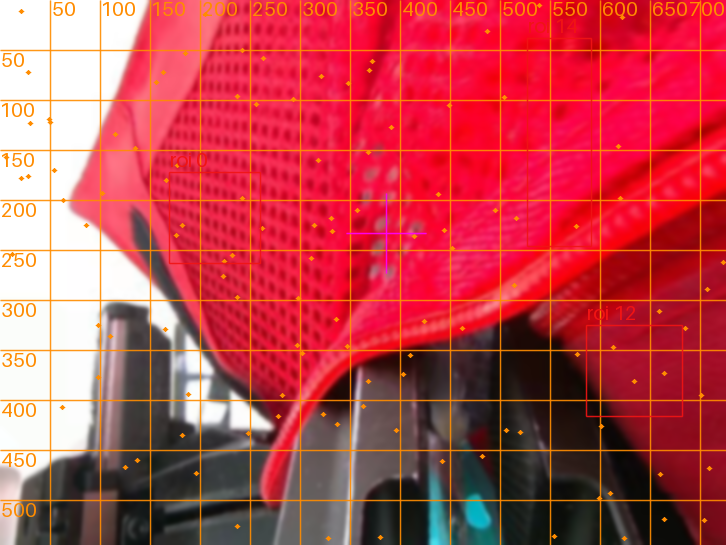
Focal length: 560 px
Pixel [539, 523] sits 5.9 cm from the camera.
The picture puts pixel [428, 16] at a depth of 8.2 cm.
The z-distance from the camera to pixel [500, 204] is 6.8 cm.
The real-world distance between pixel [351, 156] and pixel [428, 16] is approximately 2.7 cm.
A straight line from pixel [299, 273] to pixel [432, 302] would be 5.2 cm long.
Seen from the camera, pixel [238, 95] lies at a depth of 12.3 cm.
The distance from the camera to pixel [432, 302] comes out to 6.5 cm.
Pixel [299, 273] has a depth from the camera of 11.3 cm.
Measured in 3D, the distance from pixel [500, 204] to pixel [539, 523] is 3.7 cm.
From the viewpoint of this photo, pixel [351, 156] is 9.9 cm away.
